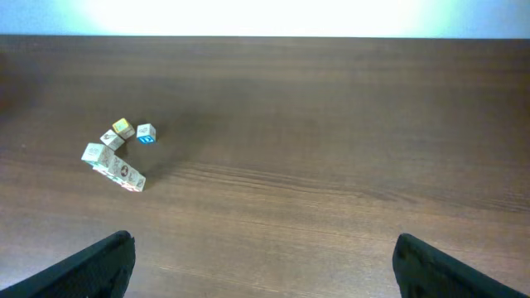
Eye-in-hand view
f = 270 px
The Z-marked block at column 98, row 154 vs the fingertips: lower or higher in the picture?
higher
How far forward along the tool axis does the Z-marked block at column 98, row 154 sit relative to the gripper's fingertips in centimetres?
31.0
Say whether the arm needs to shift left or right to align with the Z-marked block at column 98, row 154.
left
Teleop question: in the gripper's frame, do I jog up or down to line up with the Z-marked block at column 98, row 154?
down
